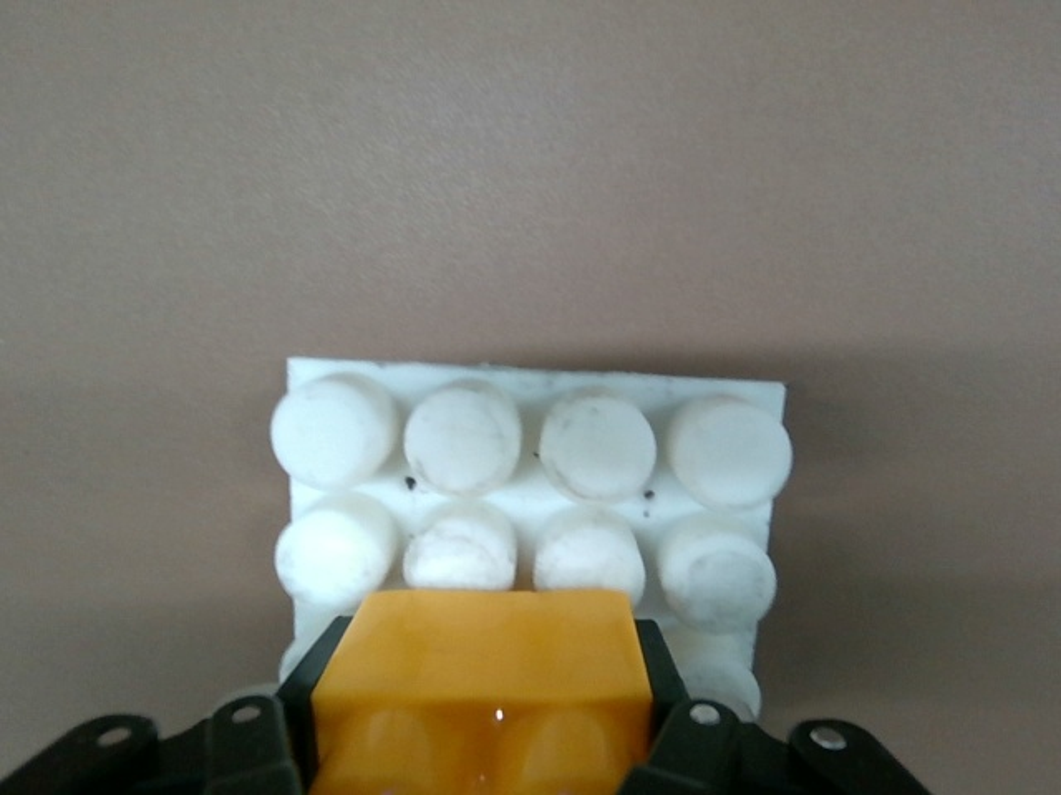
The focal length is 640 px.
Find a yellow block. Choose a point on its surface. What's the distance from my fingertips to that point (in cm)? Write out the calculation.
Where the fingertips would meet: at (495, 647), depth ≈ 16.4 cm
Yellow block: at (451, 691), depth ≈ 10.9 cm
Ahead = object depth - fingertip depth = 10.9 - 16.4 = -5.5 cm
Right of the fingertips ≈ -0.4 cm
Down from the fingertips ≈ -1.3 cm
Total distance = sqrt(ahead^2 + right^2 + down^2) = sqrt((-5.5)^2 + (-0.4)^2 + (-1.3)^2) = 5.7 cm
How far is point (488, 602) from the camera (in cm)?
13.6
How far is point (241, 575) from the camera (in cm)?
18.1
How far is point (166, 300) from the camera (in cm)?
16.6
